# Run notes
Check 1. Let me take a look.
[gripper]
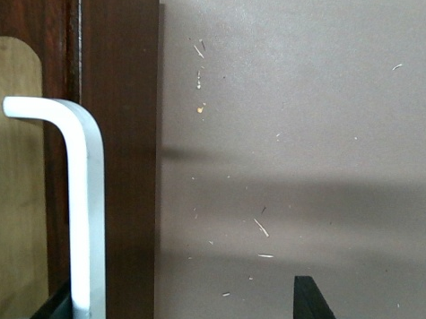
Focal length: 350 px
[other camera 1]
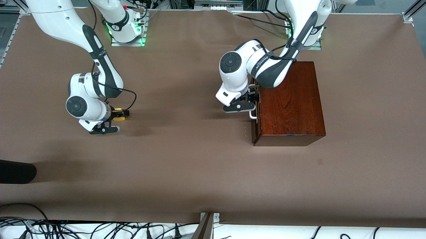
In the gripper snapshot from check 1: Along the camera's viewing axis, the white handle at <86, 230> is 120 millimetres out.
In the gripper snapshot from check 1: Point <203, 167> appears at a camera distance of 271 millimetres.
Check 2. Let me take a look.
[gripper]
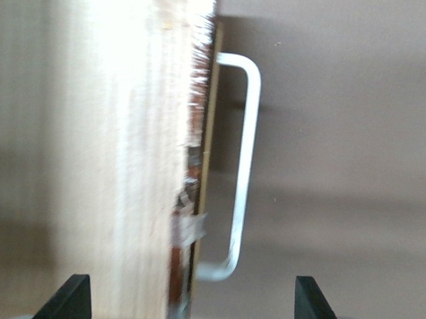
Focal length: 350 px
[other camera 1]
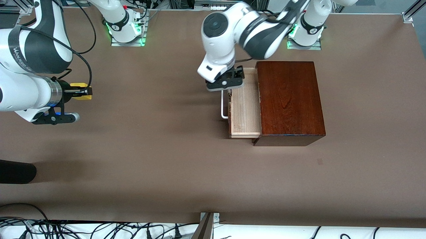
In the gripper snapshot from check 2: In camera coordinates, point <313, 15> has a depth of 362 millimetres.
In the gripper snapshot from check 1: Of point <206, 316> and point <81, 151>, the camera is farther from point <206, 316>.
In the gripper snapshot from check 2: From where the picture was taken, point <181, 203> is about 225 millimetres away.
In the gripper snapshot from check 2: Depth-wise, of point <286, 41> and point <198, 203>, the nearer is point <198, 203>.
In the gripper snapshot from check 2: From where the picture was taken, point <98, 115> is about 282 millimetres away.
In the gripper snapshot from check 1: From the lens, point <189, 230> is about 281 millimetres away.
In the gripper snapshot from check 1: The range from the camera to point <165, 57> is 265 millimetres.
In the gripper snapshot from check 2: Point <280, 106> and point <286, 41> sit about 69 millimetres from each other.
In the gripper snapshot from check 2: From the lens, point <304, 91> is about 376 millimetres away.
